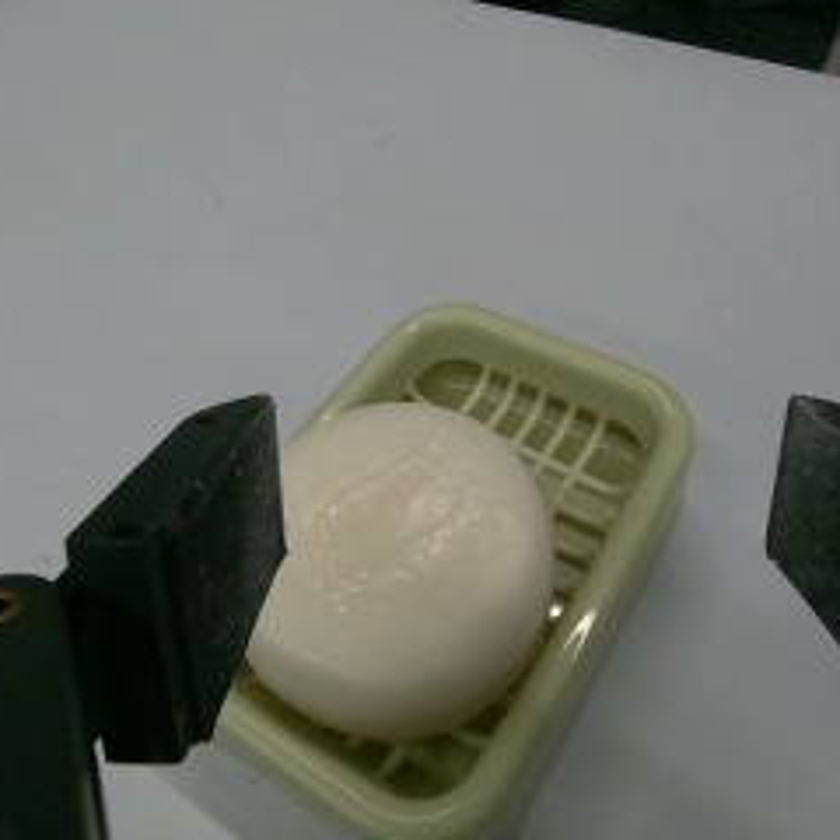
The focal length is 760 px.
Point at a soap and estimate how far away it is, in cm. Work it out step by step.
Pixel: (407, 561)
Endpoints: (379, 740), (437, 406)
Span in the image = √((437 − 379)² + (740 − 406)²) = 339 px
Actual span ≈ 6.6 cm
Depth = focal length × actual span / span in the image = 760 × 6.6 / 339 = 14.8 cm
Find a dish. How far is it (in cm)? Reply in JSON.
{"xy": [642, 502], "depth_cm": 16.9}
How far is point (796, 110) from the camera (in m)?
0.31
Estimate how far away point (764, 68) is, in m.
0.33
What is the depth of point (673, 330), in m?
0.24
